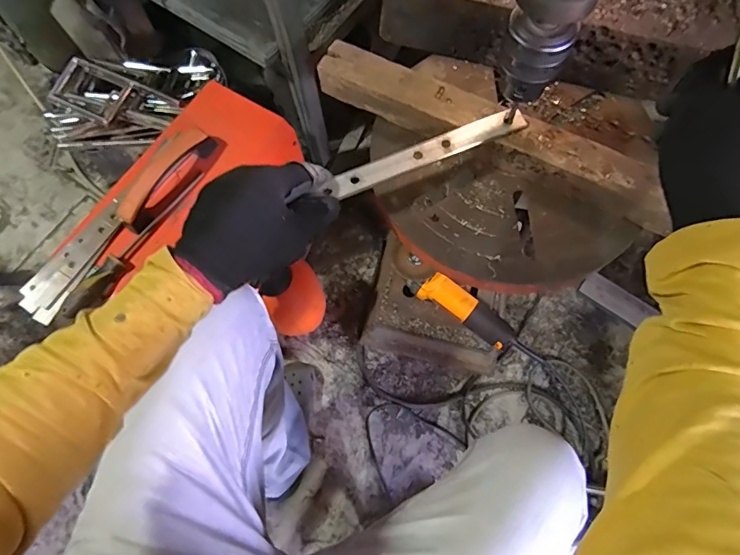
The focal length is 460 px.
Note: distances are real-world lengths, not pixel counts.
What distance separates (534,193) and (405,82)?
0.186m

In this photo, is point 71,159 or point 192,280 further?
point 71,159

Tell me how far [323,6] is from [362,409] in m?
0.827

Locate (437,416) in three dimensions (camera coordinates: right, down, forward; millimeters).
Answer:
(146, 302, 999)

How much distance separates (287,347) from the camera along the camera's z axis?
1065mm

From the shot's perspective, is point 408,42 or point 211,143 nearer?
point 408,42

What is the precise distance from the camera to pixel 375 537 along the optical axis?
49.1 centimetres

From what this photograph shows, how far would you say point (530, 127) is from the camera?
0.471 metres

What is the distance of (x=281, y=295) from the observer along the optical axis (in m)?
0.852

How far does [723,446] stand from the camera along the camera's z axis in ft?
0.793

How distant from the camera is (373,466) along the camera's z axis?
3.184 ft

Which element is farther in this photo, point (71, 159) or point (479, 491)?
point (71, 159)

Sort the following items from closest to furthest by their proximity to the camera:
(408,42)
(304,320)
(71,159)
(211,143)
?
(408,42) → (211,143) → (304,320) → (71,159)

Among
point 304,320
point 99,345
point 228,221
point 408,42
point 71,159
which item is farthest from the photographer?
point 71,159

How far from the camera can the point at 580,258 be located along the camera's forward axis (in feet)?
1.513

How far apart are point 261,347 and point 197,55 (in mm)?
863

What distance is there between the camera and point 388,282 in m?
1.003

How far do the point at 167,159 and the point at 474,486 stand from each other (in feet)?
2.197

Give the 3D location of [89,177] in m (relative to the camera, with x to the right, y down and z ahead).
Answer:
(-0.777, -0.278, 1.272)

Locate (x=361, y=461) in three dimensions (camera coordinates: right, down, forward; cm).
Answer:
(-1.7, 39.0, 97.5)

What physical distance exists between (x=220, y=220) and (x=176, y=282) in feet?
0.203

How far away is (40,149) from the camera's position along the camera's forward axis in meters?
1.348

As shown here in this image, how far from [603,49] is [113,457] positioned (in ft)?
2.209
